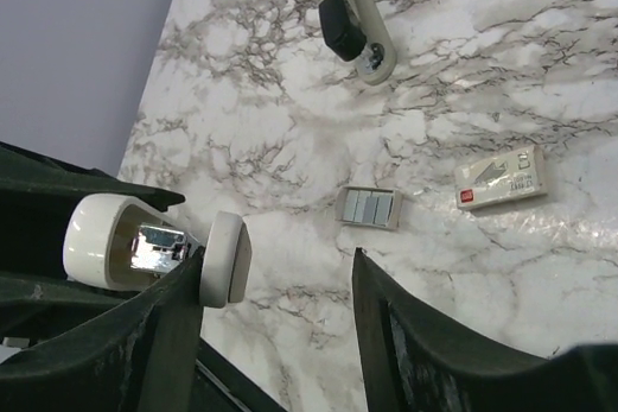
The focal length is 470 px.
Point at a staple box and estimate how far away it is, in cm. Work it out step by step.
Position in the image: (499, 177)
Edge pixels: (494, 155), (504, 200)
Apparent size = sqrt((504 - 494)^2 + (200 - 155)^2) = 46 px
Real size ≈ 3.0 cm
Depth = focal length * real size / apparent size = 470 * 3.0 / 46 = 30.7 cm
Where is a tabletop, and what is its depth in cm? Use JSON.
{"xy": [545, 48], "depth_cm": 30.8}
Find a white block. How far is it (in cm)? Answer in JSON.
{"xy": [102, 242], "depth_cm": 13.0}
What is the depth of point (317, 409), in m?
0.379
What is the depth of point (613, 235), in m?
0.258
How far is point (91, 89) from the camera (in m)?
0.746
